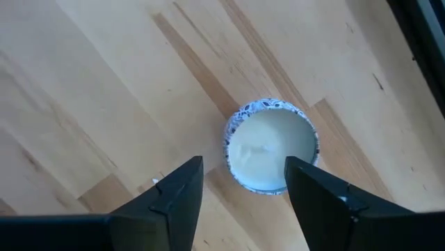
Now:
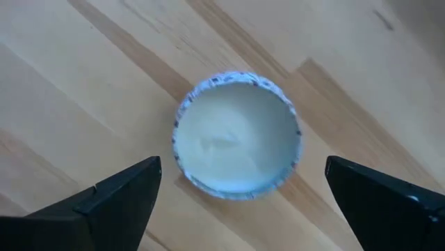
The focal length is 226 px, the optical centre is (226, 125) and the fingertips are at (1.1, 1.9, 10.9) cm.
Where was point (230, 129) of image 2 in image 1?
[267, 142]
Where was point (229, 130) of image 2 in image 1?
[266, 142]
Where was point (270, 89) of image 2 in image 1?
[305, 117]
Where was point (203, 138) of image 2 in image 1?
[245, 145]
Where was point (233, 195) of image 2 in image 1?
[262, 191]
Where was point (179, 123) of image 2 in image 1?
[236, 130]
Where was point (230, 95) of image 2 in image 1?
[276, 117]
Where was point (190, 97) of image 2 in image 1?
[247, 113]
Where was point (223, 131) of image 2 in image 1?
[262, 142]
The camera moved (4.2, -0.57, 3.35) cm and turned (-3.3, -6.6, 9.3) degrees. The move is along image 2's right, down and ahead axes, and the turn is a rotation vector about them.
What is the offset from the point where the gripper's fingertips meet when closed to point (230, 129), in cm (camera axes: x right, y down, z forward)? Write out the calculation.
Match in image 1: (267, 142)
Lens distortion: small
Without the rotation = (267, 142) rotated by (3.3, 6.6, -9.3) degrees = (296, 120)
Disparity in x = 296 - 230 = 66 px
Pixels from centre = 296 - 226 = 70 px
Depth = (focal length × move right - pixels from centre × move ahead) / disparity = (226 × 4.2 - 70 × 3.35) / 66 = (949.2 - 234.5) / 66 = 714.7 / 66 = 10.8 cm
Right of the camera = (x - centre x) × depth / focal length = (230 - 226) × 10.8 / 226 = 0.2 cm
Down from the camera = (y - centre y) × depth / focal length = (129 - 125) × 10.8 / 226 = 0.2 cm
From the fingertips = (right, down, depth) - fingertips = (0.2, 0.2, 10.8) - (1.1, 1.9, 10.9) = (-0.9, -1.7, -0.1) cm
Between the fingers? maybe
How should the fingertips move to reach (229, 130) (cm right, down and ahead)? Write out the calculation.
Match in image 1: (266, 142)
Lens distortion: small
Without the rotation = (266, 142) rotated by (3.3, 6.6, -9.3) degrees = (295, 120)
Disparity in x = 295 - 229 = 66 px
Pixels from centre = 295 - 226 = 69 px
Depth = (focal length × move right - pixels from centre × move ahead) / disparity = (226 × 4.2 - 69 × 3.35) / 66 = (949.2 - 231.15) / 66 = 718.05 / 66 = 10.9 cm
Right of the camera = (x - centre x) × depth / focal length = (229 - 226) × 10.9 / 226 = 0.1 cm
Down from the camera = (y - centre y) × depth / focal length = (130 - 125) × 10.9 / 226 = 0.2 cm
From the fingertips = (right, down, depth) - fingertips = (0.1, 0.2, 10.9) - (1.1, 1.9, 10.9) = (-1.0, -1.7, 0.0) cm
Between the fingers? maybe
